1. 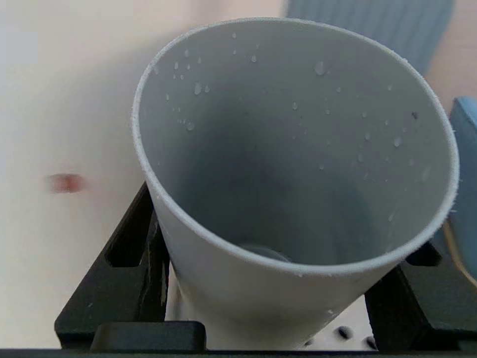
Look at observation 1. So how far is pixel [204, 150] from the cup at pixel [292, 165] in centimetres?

Straight line: 3.8 centimetres.

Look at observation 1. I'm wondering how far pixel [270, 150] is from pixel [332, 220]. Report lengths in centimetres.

Roughly 3.8 centimetres in a straight line.

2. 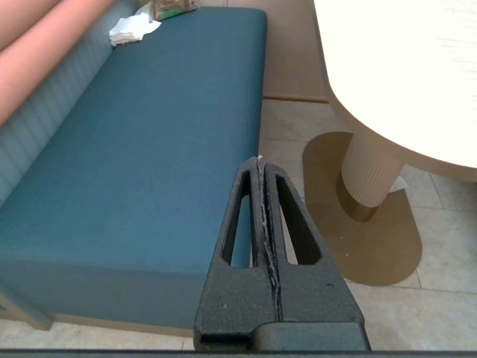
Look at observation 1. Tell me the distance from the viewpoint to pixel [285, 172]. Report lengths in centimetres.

13.9 centimetres, roughly.

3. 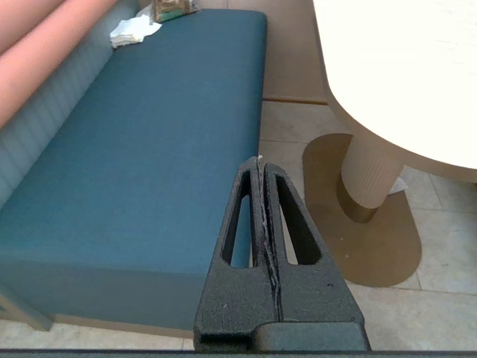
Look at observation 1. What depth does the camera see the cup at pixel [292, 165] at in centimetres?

I'd estimate 13.5 centimetres.

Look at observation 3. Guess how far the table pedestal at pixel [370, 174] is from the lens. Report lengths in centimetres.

Around 102.2 centimetres.

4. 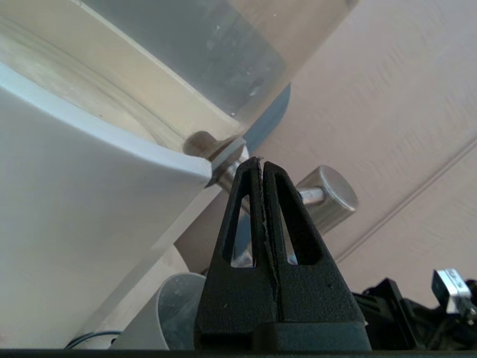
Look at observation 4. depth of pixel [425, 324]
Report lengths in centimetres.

34.1 centimetres from the camera.

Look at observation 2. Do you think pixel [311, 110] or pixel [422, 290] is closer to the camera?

Pixel [422, 290], it seems.

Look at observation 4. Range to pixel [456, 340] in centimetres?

It's roughly 33.7 centimetres from the lens.

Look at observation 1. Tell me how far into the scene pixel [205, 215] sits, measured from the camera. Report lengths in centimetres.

Its depth is about 15.3 centimetres.

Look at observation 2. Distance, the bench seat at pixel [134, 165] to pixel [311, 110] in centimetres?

117.1 centimetres

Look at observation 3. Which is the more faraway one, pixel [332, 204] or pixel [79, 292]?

pixel [332, 204]

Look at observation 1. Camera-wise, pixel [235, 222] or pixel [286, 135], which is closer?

Pixel [286, 135] is the nearer one.

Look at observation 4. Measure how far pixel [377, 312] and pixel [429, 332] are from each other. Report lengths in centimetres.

Around 5.5 centimetres, point to point.

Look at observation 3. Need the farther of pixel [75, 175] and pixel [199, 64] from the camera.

Pixel [199, 64], by depth.

